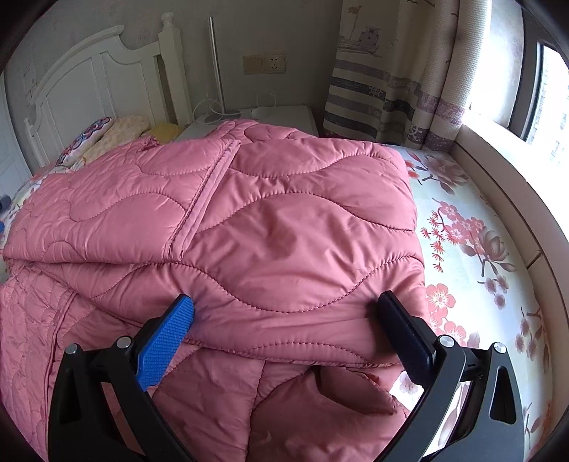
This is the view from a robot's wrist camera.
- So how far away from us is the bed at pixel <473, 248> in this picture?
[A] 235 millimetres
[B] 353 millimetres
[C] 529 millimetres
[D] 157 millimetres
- D
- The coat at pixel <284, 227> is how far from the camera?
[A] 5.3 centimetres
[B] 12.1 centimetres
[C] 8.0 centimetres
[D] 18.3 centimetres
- B
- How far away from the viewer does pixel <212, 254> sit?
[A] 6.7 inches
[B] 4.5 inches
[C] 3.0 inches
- B
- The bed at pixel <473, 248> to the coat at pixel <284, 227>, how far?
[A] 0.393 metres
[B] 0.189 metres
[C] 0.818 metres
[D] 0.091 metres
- B
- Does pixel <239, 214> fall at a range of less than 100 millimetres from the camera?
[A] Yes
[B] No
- B
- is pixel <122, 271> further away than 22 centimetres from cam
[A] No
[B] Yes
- A
